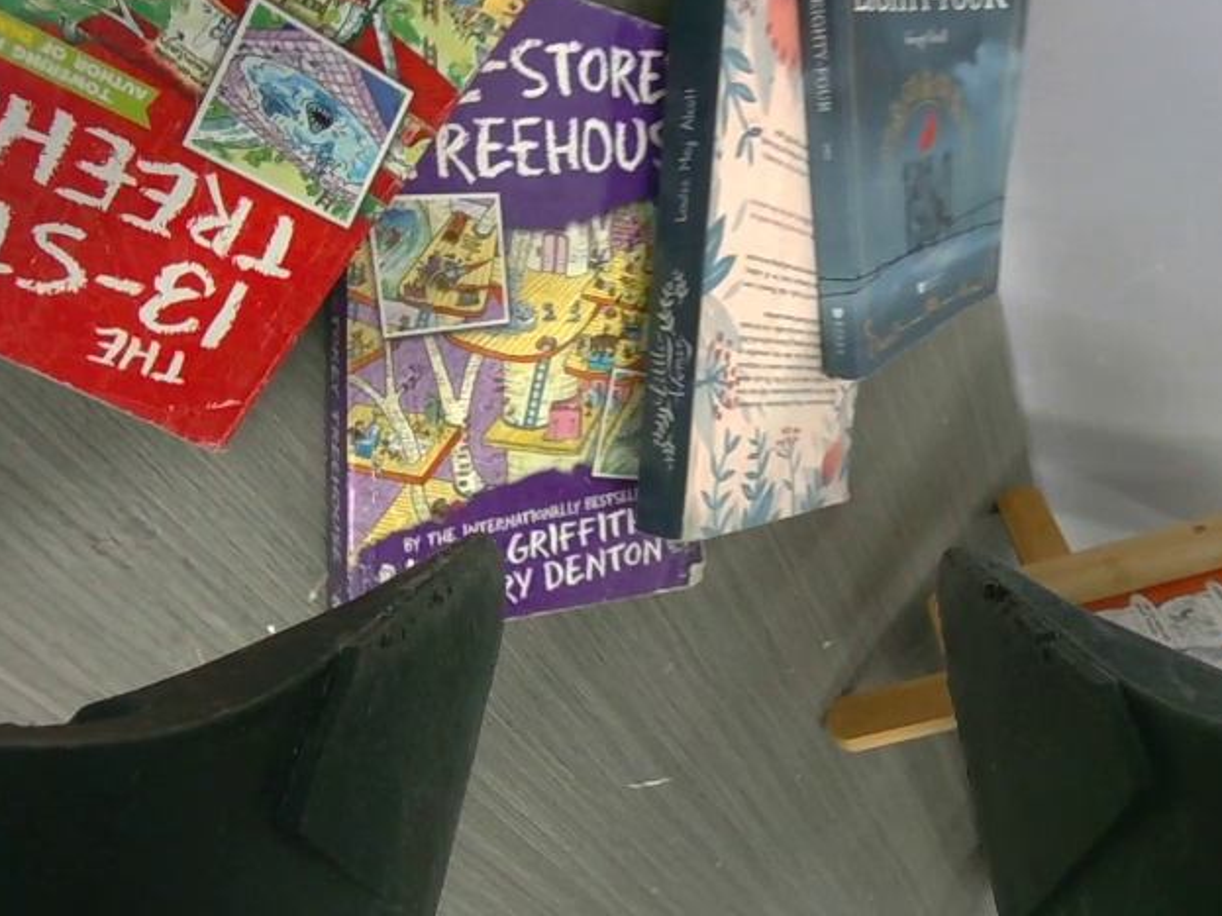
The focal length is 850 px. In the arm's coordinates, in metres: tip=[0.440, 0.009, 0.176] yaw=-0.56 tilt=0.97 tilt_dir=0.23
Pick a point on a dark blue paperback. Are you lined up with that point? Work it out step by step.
Dark blue paperback: pixel (913, 44)
Going straight down, the gripper lands at: (378, 432)
Gap right in the picture: about 0.214 m
Gap up in the picture: about 0.129 m
Picture right, in the arm's axes = (cos(yaw), sin(yaw)) = (cos(-0.56), sin(-0.56)) = (0.847, -0.531)
Picture up, in the arm's axes = (-sin(yaw), cos(yaw)) = (0.531, 0.847)
Move = gap right * picture right + gap up * picture up = 0.214 * (0.847, -0.531) + 0.129 * (0.531, 0.847) = (0.250, -0.004) m
Target = tip + move = (0.440, 0.009) + (0.250, -0.004) = (0.690, 0.005) m
Distance to move = sqrt(0.250^2 + (-0.004)^2) = 0.250 m
Lined up (within 0.02 m)? 0.250 >= 0.02, so no
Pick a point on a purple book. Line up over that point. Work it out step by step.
Purple book: pixel (485, 371)
Going straight down, the gripper lands at: (378, 432)
Gap right in the picture: about 0.034 m
Gap up in the picture: about 0.014 m
Picture right, in the arm's axes = (cos(yaw), sin(yaw)) = (cos(-0.56), sin(-0.56)) = (0.847, -0.531)
Picture up, in the arm's axes = (-sin(yaw), cos(yaw)) = (0.531, 0.847)
Move = gap right * picture right + gap up * picture up = 0.034 * (0.847, -0.531) + 0.014 * (0.531, 0.847) = (0.036, -0.006) m
Target = tip + move = (0.440, 0.009) + (0.036, -0.006) = (0.476, 0.003) m
Distance to move = sqrt(0.036^2 + (-0.006)^2) = 0.036 m
Lined up to begin with (within 0.02 m)? 0.036 >= 0.02, so no
